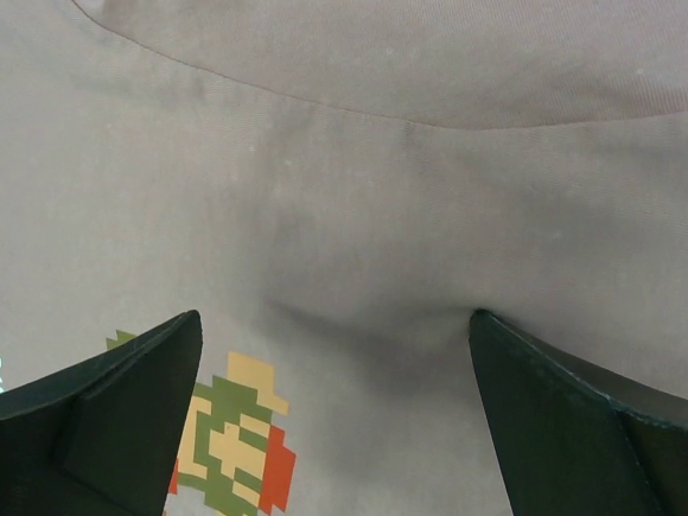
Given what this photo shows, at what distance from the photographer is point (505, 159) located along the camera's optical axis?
13.8cm

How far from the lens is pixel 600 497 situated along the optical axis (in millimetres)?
76

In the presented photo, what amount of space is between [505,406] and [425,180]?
0.07 meters

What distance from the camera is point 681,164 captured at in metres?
0.12

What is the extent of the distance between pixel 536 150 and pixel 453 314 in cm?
5.7

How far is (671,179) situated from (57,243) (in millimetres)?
230

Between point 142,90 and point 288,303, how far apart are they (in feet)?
0.32

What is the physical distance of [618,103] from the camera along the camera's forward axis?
0.413 ft

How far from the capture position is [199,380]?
195mm

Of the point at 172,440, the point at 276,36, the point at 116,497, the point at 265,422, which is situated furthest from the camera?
the point at 265,422

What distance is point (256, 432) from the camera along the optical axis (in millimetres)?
191

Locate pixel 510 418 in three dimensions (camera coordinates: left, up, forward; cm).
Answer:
(-4.2, -4.0, 11.6)

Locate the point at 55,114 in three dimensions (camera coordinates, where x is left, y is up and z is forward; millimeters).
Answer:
(119, 59, 190)

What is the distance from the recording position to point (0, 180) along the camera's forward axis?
20.8 cm

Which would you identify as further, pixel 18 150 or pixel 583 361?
pixel 18 150

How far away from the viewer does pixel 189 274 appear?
7.28 inches

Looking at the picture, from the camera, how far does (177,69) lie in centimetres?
16.7

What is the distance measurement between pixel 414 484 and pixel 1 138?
22.6cm

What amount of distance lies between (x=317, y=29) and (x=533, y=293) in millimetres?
107

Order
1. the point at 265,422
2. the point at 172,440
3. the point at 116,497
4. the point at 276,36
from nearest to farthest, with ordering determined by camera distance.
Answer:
the point at 116,497
the point at 172,440
the point at 276,36
the point at 265,422

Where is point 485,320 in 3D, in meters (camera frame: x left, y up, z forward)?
(-0.042, -0.019, 0.138)

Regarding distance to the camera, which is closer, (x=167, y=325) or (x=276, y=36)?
(x=167, y=325)
